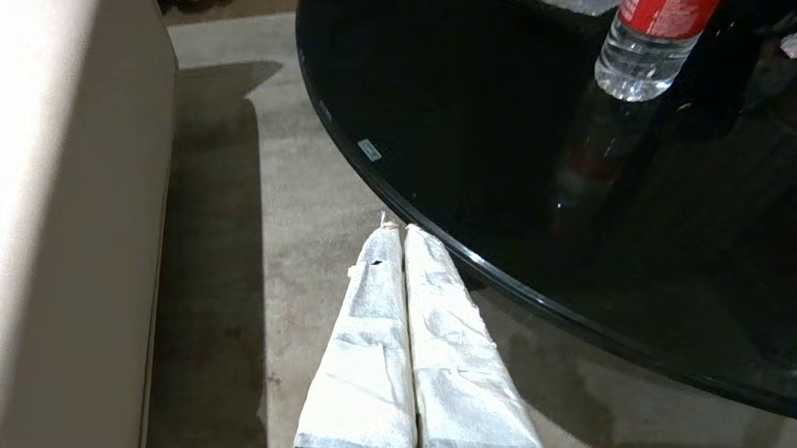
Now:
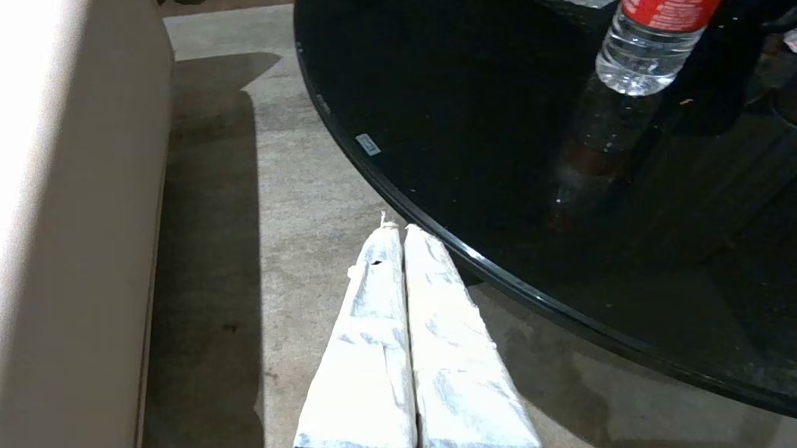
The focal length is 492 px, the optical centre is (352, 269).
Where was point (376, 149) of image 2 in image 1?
[377, 154]
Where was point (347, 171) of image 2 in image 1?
[348, 177]
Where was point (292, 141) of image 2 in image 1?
[294, 148]
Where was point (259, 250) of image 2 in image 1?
[262, 256]
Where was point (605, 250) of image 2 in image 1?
[604, 252]
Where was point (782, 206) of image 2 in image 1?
[780, 208]
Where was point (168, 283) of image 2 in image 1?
[172, 289]
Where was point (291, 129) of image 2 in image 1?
[294, 136]
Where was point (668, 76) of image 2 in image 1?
[666, 82]
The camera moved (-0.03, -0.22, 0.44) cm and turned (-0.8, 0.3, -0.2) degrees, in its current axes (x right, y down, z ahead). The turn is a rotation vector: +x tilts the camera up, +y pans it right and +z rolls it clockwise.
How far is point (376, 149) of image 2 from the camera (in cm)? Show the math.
Match in image 1: (377, 154)
Lens distortion: small
With the camera's turn undone = (377, 154) rotated by (0.8, -0.3, 0.2) degrees = (375, 147)
Shift in y = 147 - 149 = -2 px, too small to triangulate
Depth by eye: about 39.8 cm
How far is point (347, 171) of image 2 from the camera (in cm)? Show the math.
Match in image 1: (348, 177)
Lens distortion: small
With the camera's turn undone = (348, 177) rotated by (0.8, -0.3, 0.2) degrees = (346, 170)
Shift in x = 346 - 347 = -1 px, too small to triangulate
Depth by eye: about 96.6 cm
